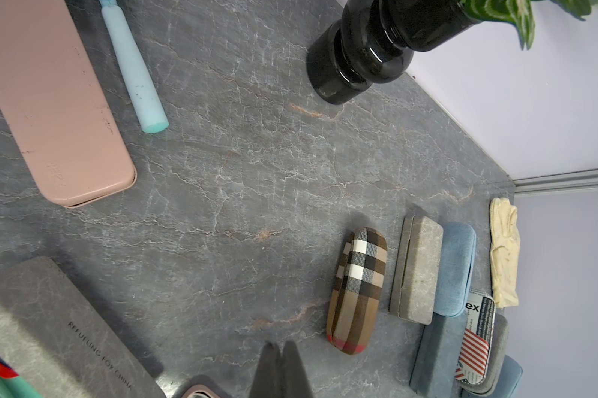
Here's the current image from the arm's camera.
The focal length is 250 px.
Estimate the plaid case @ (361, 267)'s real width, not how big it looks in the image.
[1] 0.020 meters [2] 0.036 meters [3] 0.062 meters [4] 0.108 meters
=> 3
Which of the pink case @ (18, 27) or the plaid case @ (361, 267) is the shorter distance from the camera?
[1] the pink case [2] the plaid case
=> 1
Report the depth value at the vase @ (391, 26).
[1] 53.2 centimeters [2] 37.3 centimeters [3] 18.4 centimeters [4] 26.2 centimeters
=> 4
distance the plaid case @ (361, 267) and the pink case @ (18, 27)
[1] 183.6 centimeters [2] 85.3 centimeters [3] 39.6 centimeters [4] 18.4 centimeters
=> 3
